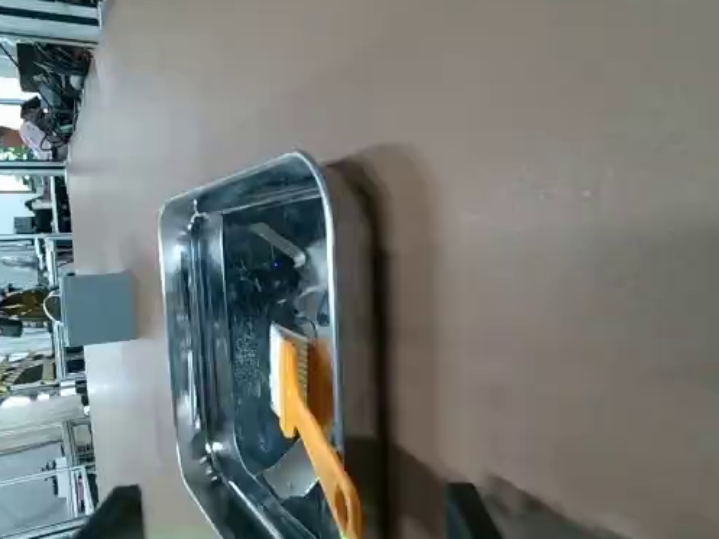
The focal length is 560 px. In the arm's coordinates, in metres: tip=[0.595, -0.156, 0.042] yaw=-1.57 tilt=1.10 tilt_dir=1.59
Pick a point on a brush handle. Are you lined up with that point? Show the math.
Brush handle: pixel (323, 450)
Spot straight below the gripper: (430, 458)
Error right in the image ≈ -0.027 m
Error up in the image ≈ -0.002 m
Image right, in the arm's axes = (cos(yaw), sin(yaw)) = (cos(-1.57), sin(-1.57)) = (0.001, -1.000)
Image up, in the arm's axes = (-sin(yaw), cos(yaw)) = (1.000, 0.001)
Move = error right · image right + error up · image up = -0.027 · (0.001, -1.000) + (-0.002) · (1.000, 0.001) = (-0.002, 0.027) m
New position = tip + move = (0.595, -0.156) + (-0.002, 0.027) = (0.593, -0.129) m
Length of the move = √((-0.002)² + 0.027²) = 0.027 m
Lined up (within 0.02 m)? 0.027 ≥ 0.02, so no
